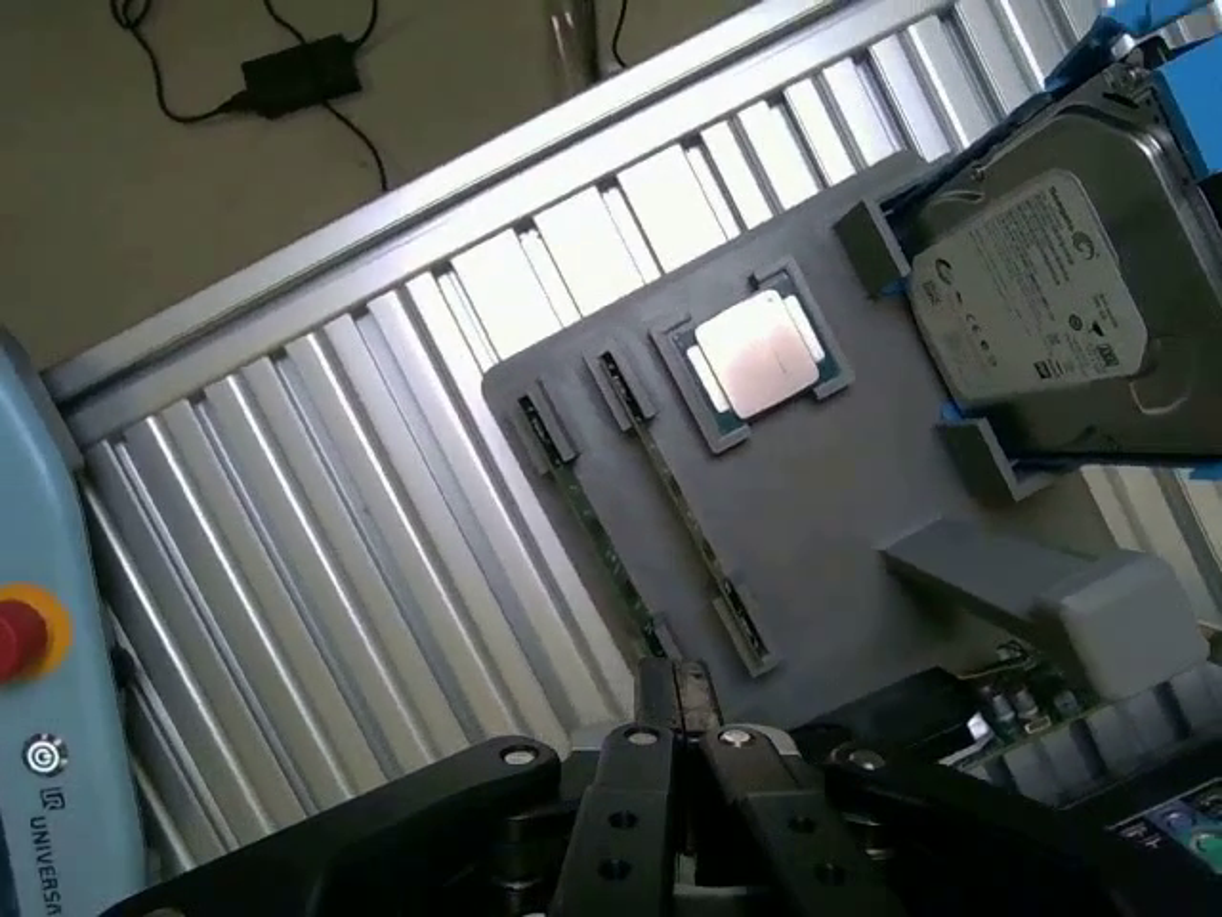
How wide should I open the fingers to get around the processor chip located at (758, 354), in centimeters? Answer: 4.8 centimeters
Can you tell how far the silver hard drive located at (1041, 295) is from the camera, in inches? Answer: 8.8 inches
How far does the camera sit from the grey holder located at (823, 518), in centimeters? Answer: 31.4 centimeters
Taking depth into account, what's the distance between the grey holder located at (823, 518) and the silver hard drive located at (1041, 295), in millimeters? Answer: 124 millimeters
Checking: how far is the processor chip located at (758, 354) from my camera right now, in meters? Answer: 0.299 meters
